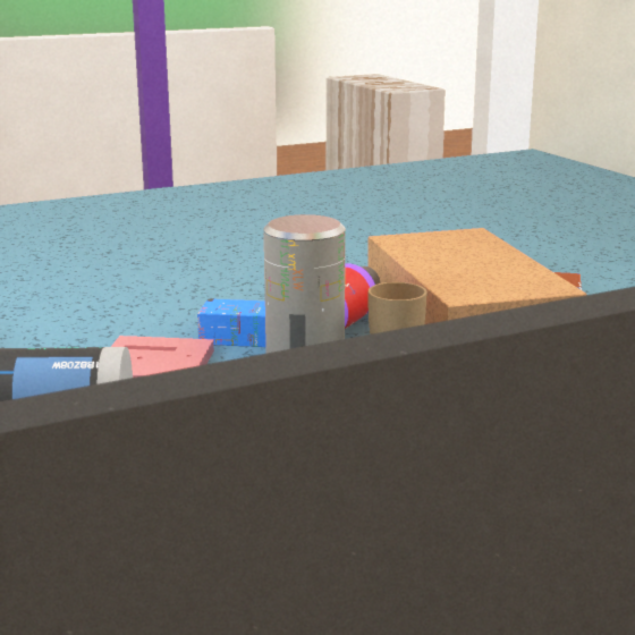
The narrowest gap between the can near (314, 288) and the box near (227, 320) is 0.013 m.
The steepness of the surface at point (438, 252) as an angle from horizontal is 0°.
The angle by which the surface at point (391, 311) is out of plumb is 1°.
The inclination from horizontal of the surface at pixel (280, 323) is 90°.
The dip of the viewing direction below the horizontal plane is 20°.
